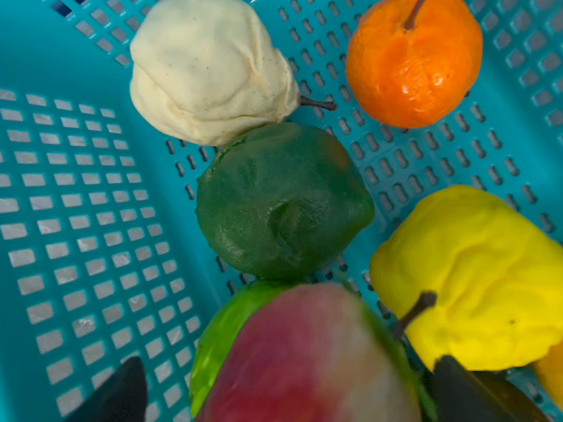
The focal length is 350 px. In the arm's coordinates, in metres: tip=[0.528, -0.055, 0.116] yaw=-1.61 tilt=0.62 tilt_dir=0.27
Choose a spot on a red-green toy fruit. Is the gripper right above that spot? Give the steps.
Red-green toy fruit: pixel (304, 390)
Spot straight below the gripper: (293, 378)
Offset right in the image ≈ 0.006 m
Offset up in the image ≈ 0.003 m
Image right, in the arm's axes = (cos(yaw), sin(yaw)) = (cos(-1.61), sin(-1.61)) = (-0.039, -0.999)
Image up, in the arm's axes = (-sin(yaw), cos(yaw)) = (0.999, -0.039)
Move = offset right · image right + offset up · image up = 0.006 · (-0.039, -0.999) + 0.003 · (0.999, -0.039) = (0.003, -0.006) m
Goal = tip + move = (0.528, -0.055) + (0.003, -0.006) = (0.531, -0.061) m
Distance to move = √(0.003² + (-0.006)²) = 0.007 m
Lined up (within 0.02 m)? 0.007 < 0.02, so yes
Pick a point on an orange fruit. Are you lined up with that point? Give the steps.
Orange fruit: pixel (413, 59)
Spot straight below the gripper: (293, 378)
Offset right in the image ≈ 0.041 m
Offset up in the image ≈ 0.105 m
Image right, in the arm's axes = (cos(yaw), sin(yaw)) = (cos(-1.61), sin(-1.61)) = (-0.039, -0.999)
Image up, in the arm's axes = (-sin(yaw), cos(yaw)) = (0.999, -0.039)
Move = offset right · image right + offset up · image up = 0.041 · (-0.039, -0.999) + 0.105 · (0.999, -0.039) = (0.103, -0.045) m
Goal = tip + move = (0.528, -0.055) + (0.103, -0.045) = (0.631, -0.100) m
Distance to move = √(0.103² + (-0.045)²) = 0.112 m
Lined up (within 0.02 m)? 0.112 ≥ 0.02, so no
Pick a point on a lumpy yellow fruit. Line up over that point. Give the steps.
Lumpy yellow fruit: pixel (473, 279)
Spot straight below the gripper: (293, 378)
Offset right in the image ≈ 0.056 m
Offset up in the image ≈ 0.022 m
Image right, in the arm's axes = (cos(yaw), sin(yaw)) = (cos(-1.61), sin(-1.61)) = (-0.039, -0.999)
Image up, in the arm's axes = (-sin(yaw), cos(yaw)) = (0.999, -0.039)
Move = offset right · image right + offset up · image up = 0.056 · (-0.039, -0.999) + 0.022 · (0.999, -0.039) = (0.020, -0.057) m
Goal = tip + move = (0.528, -0.055) + (0.020, -0.057) = (0.548, -0.112) m
Distance to move = √(0.020² + (-0.057)²) = 0.060 m
Lined up before the move (within 0.02 m)? 0.060 ≥ 0.02, so no
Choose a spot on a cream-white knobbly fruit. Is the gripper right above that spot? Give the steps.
Cream-white knobbly fruit: pixel (208, 65)
Spot straight below the gripper: (293, 378)
Offset right in the image ≈ -0.044 m
Offset up in the image ≈ 0.102 m
Image right, in the arm's axes = (cos(yaw), sin(yaw)) = (cos(-1.61), sin(-1.61)) = (-0.039, -0.999)
Image up, in the arm's axes = (-sin(yaw), cos(yaw)) = (0.999, -0.039)
Move = offset right · image right + offset up · image up = -0.044 · (-0.039, -0.999) + 0.102 · (0.999, -0.039) = (0.104, 0.040) m
Goal = tip + move = (0.528, -0.055) + (0.104, 0.040) = (0.632, -0.015) m
Distance to move = √(0.104² + 0.040²) = 0.111 m
Lined up (within 0.02 m)? 0.111 ≥ 0.02, so no
